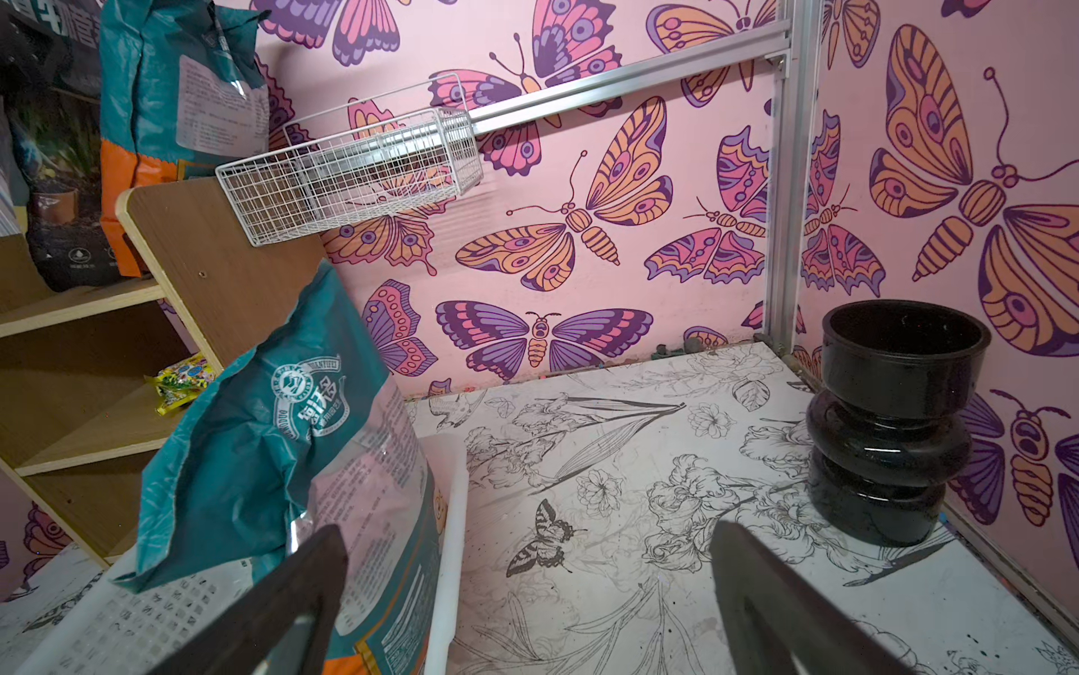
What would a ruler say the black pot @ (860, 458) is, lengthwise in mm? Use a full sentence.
Measured along its longest side, the black pot @ (860, 458) is about 195 millimeters.

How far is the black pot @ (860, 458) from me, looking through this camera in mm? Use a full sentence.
The black pot @ (860, 458) is at a depth of 307 millimeters.

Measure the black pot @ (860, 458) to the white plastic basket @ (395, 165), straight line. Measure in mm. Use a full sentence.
The vector from the black pot @ (860, 458) to the white plastic basket @ (395, 165) has a length of 632 millimeters.

